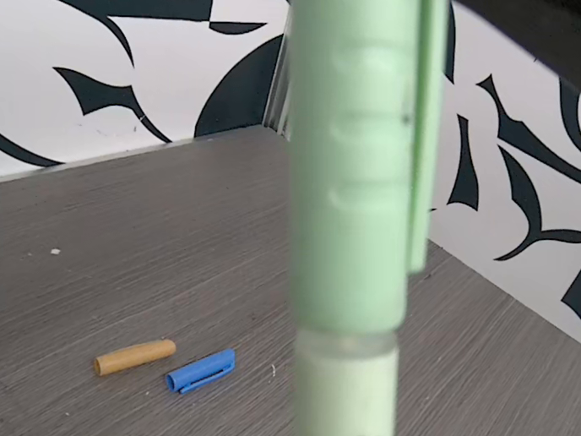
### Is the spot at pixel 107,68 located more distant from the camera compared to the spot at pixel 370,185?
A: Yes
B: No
A

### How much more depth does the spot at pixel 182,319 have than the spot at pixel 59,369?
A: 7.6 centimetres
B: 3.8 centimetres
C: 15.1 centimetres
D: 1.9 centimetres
A

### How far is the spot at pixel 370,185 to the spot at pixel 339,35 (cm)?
1.3 centimetres

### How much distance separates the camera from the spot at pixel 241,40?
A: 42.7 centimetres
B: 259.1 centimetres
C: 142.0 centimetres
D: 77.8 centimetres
D

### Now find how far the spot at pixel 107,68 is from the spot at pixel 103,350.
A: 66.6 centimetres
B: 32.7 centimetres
B

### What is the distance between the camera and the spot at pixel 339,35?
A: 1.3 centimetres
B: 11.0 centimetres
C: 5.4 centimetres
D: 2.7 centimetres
C

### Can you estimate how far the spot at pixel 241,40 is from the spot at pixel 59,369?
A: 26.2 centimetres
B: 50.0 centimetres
B

